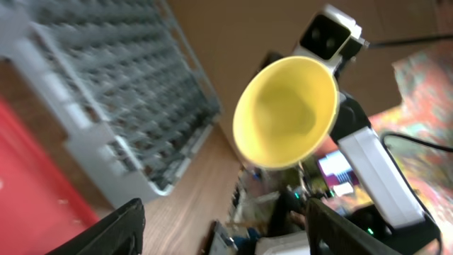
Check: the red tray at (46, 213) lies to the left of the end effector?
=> Yes
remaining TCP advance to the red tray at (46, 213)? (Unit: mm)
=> 165 millimetres
